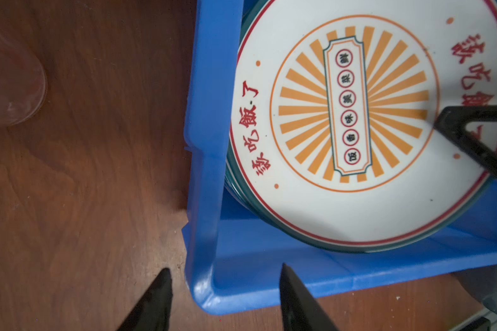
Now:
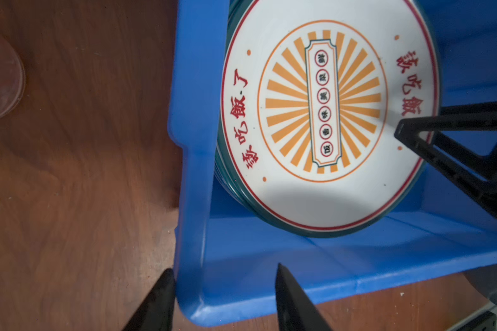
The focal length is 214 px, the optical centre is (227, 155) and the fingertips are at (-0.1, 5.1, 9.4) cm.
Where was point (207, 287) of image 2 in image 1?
[217, 279]
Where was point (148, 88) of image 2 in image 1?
[159, 96]
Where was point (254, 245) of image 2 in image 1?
[257, 244]
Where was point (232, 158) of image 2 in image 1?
[240, 166]
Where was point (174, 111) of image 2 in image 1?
[191, 115]
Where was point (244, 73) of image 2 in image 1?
[253, 83]
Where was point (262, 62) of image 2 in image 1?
[273, 71]
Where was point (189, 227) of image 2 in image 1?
[202, 224]
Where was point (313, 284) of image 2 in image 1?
[312, 280]
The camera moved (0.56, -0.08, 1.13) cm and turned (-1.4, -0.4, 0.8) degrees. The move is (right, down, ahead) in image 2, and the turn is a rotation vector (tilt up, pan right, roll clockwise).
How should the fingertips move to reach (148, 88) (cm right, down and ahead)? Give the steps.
Same point in image 1: (159, 96)
Lens distortion: small
Corrected for the turn = (159, 96) rotated by (1.4, 0.4, -0.8) degrees = (159, 91)
Disparity in x = 159 − 148 = 11 px
Pixels from centre = 159 − 227 = -68 px
Depth = (focal length × move right − pixels from centre × move ahead) / disparity = (214 × 0.56 − (-68) × 1.13) / 11 = (119.84 − (-76.84)) / 11 = 196.68 / 11 = 17.9 cm
Right of the camera ≈ -6.6 cm
Down from the camera ≈ -5.3 cm
From the fingertips = (right, down, depth) − fingertips = (-6.6, -5.3, 17.9) − (-0.1, 5.1, 9.4) = (-6.5, -10.4, 8.5) cm
Is that point where the fingertips would close? no
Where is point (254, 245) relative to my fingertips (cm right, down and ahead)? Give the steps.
Same point in image 1: (257, 244)
Lens distortion: small
Corrected for the turn = (257, 244) rotated by (1.4, 0.4, -0.8) degrees = (259, 238)
Disparity in y = 238 − 245 = -7 px, too small to triangulate
Depth ≈ 15.9 cm
Right of the camera ≈ 2.1 cm
Down from the camera ≈ 6.2 cm
From the fingertips = (right, down, depth) − fingertips = (2.1, 6.2, 15.9) − (-0.1, 5.1, 9.4) = (2.2, 1.1, 6.5) cm
Is that point where the fingertips would close? no
